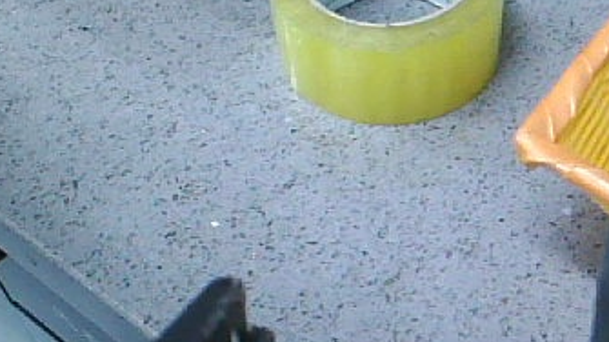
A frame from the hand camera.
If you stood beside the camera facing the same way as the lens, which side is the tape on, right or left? right
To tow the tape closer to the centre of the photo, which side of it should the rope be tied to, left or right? left
